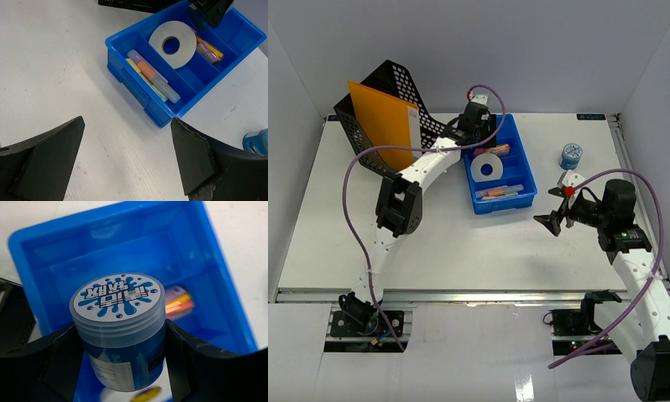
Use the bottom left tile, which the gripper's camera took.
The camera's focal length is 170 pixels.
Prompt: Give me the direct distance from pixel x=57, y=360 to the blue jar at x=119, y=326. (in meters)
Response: 0.038 meters.

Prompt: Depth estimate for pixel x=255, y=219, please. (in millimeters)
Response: 291 millimeters.

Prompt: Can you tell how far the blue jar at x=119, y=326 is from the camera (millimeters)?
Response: 86 millimeters.

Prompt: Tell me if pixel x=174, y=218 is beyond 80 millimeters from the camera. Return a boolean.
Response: True

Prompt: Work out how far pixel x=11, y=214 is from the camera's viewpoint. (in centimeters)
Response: 22.5 centimeters.

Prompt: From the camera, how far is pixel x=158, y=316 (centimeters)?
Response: 9.7 centimeters.

